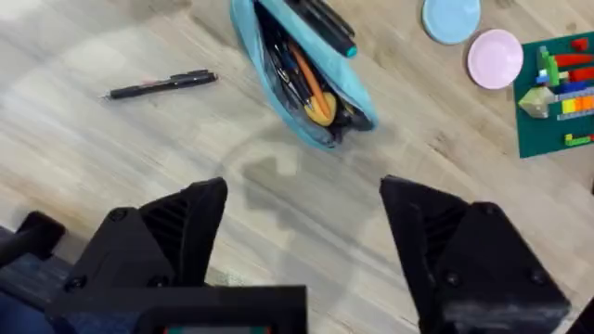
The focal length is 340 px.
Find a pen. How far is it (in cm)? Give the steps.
Pixel: (162, 85)
Opposite edges: (107, 97), (216, 73)
Span in the image = √((216 − 107)² + (97 − 73)²) = 112 px
True span ≈ 13.6 cm
Distance from the camera = focal length × true span ÷ span in the image = 340 × 13.6 ÷ 112 = 41.3 cm
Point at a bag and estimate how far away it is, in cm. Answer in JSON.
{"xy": [302, 79], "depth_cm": 41.3}
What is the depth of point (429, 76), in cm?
46.6
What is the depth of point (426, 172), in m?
0.485
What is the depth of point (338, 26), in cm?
20.2
